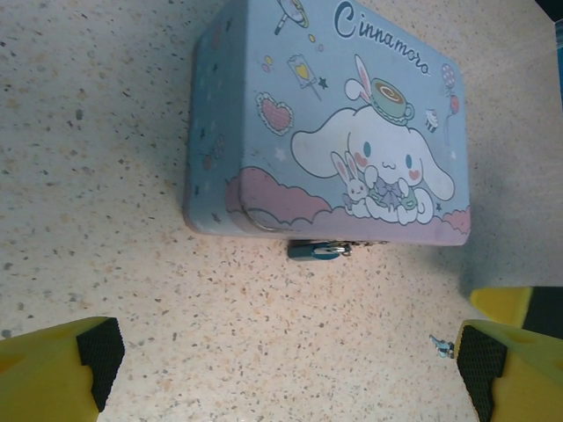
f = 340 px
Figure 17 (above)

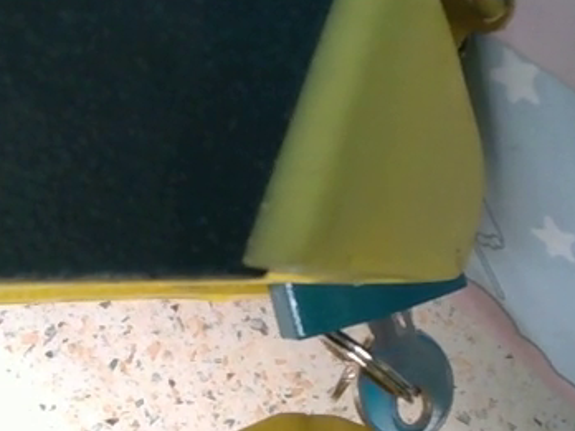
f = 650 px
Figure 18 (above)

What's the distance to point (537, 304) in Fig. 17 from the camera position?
225 mm
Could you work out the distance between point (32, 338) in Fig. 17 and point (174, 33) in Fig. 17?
186 mm
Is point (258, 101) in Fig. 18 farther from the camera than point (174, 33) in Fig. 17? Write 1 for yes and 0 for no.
0
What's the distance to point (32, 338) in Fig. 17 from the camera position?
76 mm
